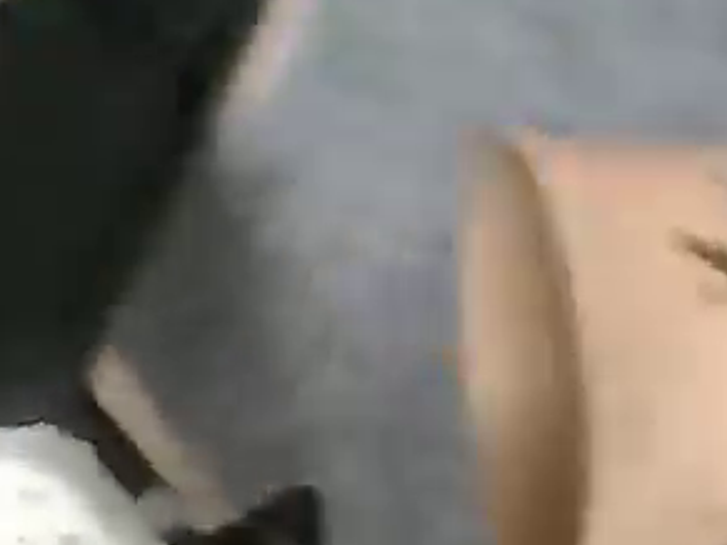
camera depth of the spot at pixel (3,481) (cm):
21.5
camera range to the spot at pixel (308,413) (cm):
21.4
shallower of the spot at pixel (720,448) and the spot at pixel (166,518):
spot at pixel (720,448)
